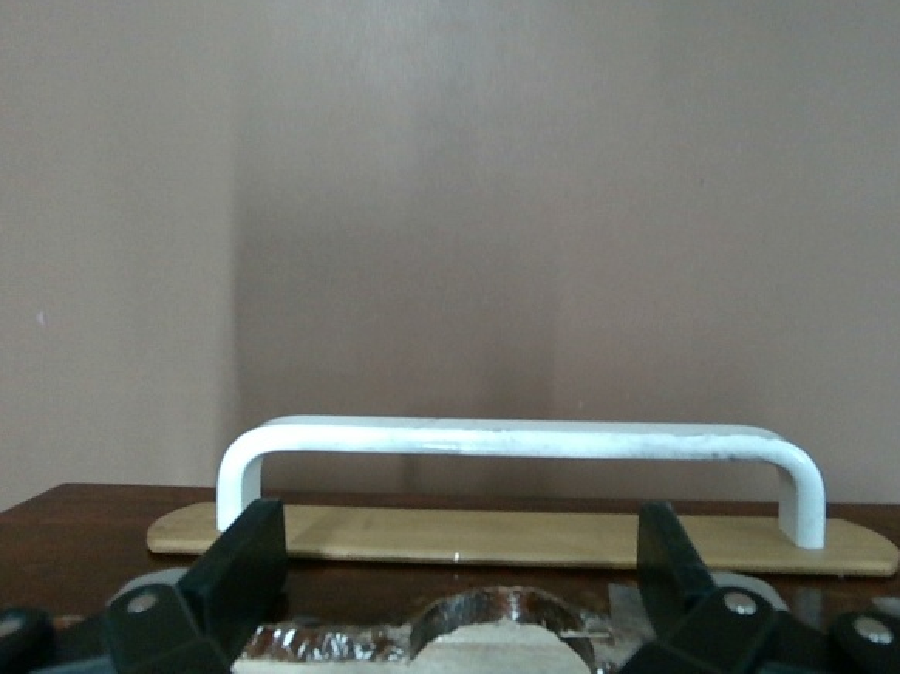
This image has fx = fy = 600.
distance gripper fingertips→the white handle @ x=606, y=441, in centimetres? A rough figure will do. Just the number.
5
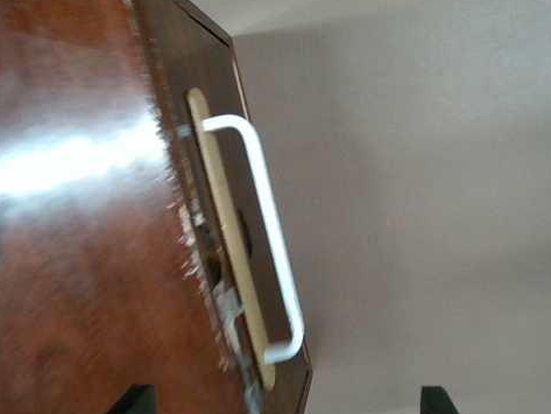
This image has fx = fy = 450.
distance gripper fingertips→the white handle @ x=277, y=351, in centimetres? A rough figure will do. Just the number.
15
